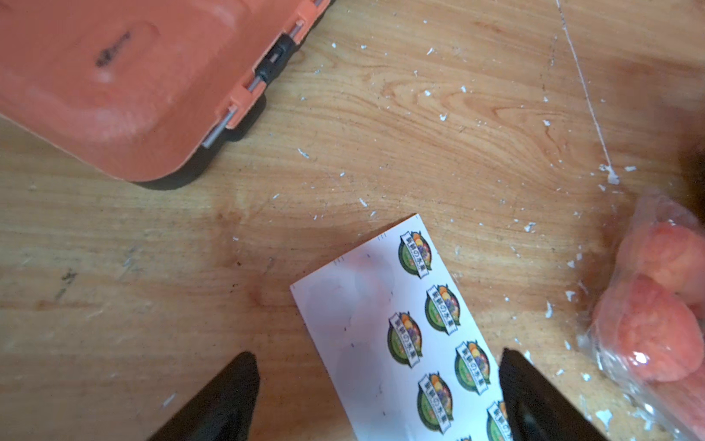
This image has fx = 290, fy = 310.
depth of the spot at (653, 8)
24.2 centimeters

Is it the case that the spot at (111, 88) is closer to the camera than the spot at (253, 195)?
yes

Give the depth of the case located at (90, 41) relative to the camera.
9.0 centimeters

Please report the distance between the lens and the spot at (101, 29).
9.1 centimeters

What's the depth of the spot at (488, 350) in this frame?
14.6 centimeters

